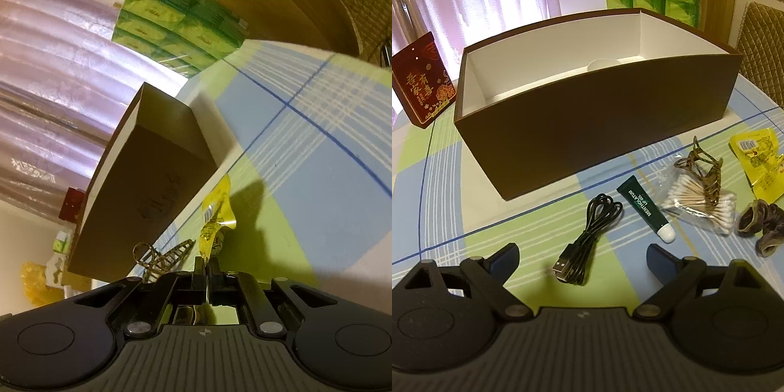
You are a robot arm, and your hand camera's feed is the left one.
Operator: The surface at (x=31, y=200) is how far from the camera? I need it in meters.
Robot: 1.721 m.
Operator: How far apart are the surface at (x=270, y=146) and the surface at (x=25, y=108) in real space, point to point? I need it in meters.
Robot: 1.733 m.
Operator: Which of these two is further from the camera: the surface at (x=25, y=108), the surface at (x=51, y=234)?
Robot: The surface at (x=51, y=234).
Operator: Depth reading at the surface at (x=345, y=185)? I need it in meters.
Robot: 0.141 m.
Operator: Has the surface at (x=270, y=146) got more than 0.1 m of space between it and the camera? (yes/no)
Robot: Yes.
